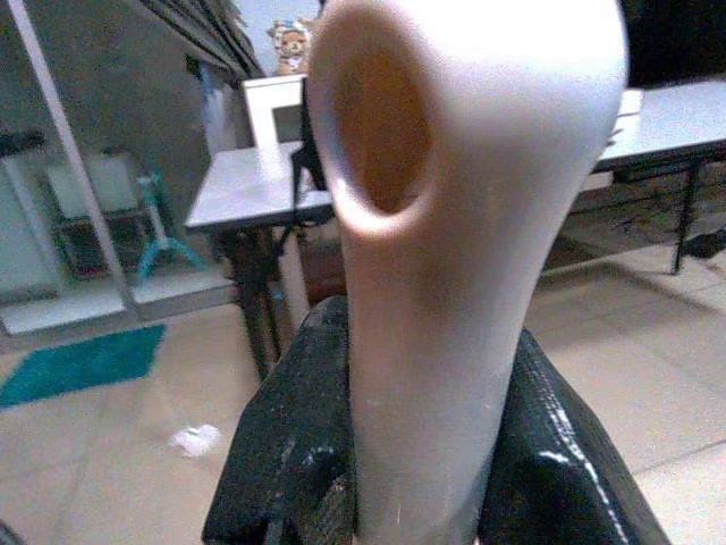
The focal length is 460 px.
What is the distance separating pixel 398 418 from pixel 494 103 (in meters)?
0.047

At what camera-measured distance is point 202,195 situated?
0.926 metres

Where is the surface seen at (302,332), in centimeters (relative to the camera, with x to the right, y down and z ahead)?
(-1.0, 0.9, 7.2)

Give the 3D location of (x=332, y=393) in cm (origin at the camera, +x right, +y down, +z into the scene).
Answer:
(-0.4, 1.6, 6.1)

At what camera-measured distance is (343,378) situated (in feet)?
0.210

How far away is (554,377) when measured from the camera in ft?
0.212

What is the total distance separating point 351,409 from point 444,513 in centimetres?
2.0

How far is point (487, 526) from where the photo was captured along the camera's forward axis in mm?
65

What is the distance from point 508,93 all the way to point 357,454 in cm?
5.7

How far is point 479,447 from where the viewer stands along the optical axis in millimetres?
63

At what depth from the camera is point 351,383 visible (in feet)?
0.215

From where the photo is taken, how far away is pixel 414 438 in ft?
0.201

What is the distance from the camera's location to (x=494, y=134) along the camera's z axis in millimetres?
70

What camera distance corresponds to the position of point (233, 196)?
0.899 m

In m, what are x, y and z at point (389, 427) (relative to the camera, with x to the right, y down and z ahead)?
(0.003, 0.021, 0.062)
